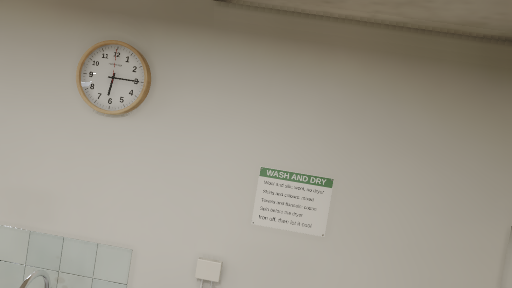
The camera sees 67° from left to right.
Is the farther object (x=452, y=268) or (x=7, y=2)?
(x=7, y=2)

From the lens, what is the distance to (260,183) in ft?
5.173

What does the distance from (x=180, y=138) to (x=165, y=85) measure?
226 millimetres

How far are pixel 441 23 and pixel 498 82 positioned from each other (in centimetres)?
33.8

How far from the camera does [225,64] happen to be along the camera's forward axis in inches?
62.18

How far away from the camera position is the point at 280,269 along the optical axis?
5.185 ft

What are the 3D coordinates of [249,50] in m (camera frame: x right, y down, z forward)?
(-0.026, -0.377, 1.571)

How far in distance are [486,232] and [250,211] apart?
0.926 meters

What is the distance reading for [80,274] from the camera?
5.369 feet

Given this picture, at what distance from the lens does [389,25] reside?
152.8 centimetres

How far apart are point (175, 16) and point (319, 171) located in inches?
33.87

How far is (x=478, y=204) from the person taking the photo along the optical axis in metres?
1.518

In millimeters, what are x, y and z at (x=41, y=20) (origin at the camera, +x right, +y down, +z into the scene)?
(-900, -518, 1633)

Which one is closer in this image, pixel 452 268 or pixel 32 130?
pixel 452 268

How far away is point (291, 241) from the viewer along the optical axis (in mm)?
1575

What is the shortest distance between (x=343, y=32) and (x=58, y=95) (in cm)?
120.4

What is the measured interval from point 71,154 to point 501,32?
68.61 inches

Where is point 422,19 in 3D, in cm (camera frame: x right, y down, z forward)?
(60.5, -45.2, 141.3)

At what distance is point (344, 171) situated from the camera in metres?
1.553

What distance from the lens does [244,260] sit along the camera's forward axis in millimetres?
1591
